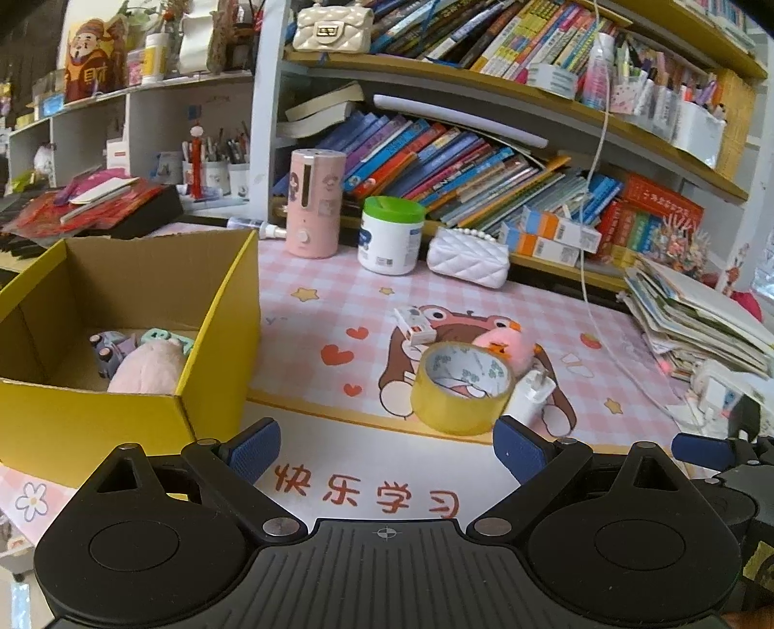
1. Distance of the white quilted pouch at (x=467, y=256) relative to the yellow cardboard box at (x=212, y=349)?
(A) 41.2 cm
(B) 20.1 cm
(A)
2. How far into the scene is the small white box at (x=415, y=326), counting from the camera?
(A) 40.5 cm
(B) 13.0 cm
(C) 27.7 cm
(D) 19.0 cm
(A)
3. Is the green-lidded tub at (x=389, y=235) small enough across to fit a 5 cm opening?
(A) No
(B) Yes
(A)
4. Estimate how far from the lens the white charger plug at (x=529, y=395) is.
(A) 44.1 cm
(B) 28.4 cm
(B)
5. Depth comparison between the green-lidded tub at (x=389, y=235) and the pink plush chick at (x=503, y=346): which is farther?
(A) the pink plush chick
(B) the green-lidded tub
(B)
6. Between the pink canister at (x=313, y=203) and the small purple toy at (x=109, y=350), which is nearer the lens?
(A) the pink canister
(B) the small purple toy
(B)
